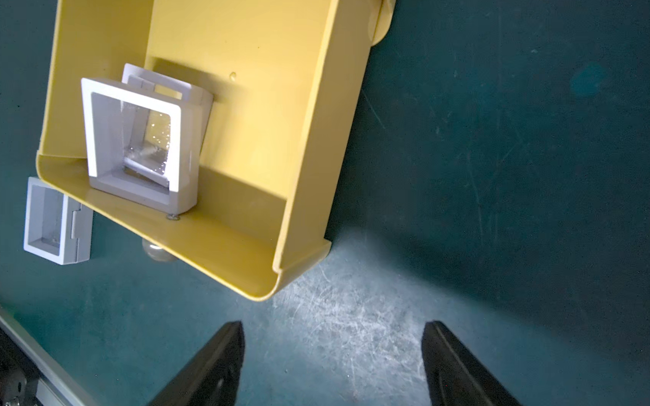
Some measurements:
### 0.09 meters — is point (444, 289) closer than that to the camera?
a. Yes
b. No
b

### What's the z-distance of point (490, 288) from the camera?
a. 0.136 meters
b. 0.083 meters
a

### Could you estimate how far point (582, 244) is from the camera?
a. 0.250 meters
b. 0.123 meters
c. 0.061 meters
b

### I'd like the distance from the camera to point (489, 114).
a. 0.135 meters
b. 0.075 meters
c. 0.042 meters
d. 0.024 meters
a

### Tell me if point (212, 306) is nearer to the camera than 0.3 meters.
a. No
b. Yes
b

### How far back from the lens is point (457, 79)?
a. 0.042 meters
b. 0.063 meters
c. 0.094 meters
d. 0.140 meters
d

